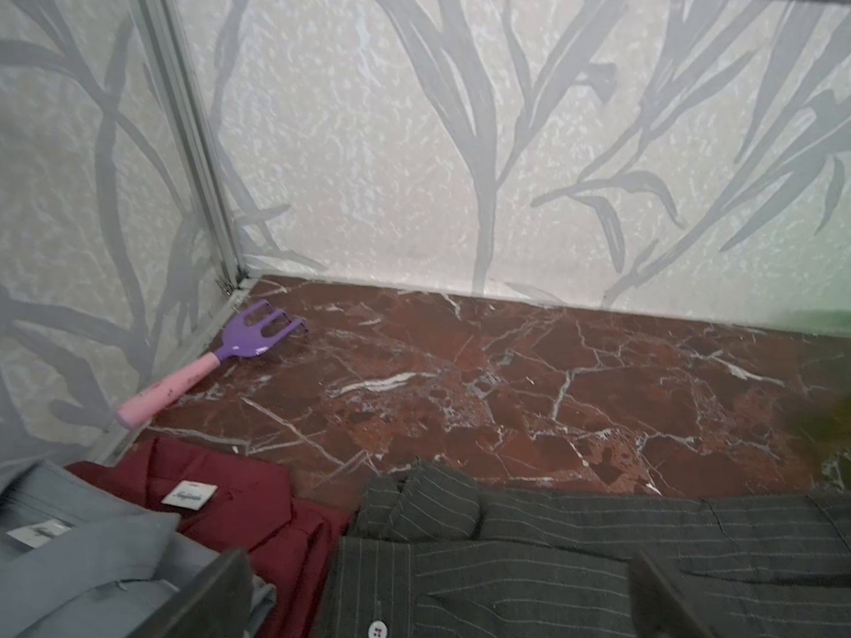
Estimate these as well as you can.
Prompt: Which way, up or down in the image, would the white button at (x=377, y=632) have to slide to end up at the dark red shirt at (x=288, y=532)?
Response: up

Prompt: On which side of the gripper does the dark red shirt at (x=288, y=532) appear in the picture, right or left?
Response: left

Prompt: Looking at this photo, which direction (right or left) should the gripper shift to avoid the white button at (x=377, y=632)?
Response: right

